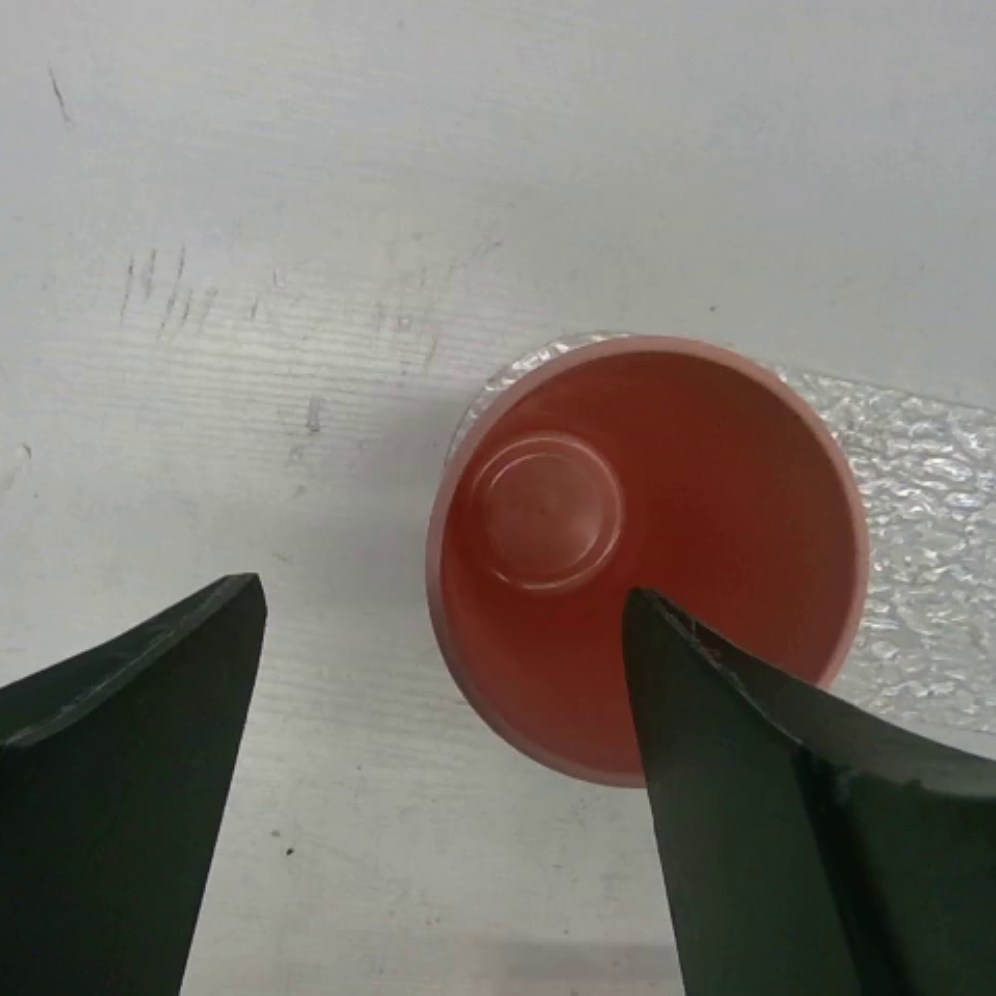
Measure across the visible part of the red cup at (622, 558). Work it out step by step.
Physical span ≈ 8.5 cm
Opposite edges: (445, 653), (835, 445)
Span in the image = √((835 − 445)² + (653 − 445)²) = 442 px
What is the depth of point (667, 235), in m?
0.281
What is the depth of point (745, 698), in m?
0.090
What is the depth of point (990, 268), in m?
0.290
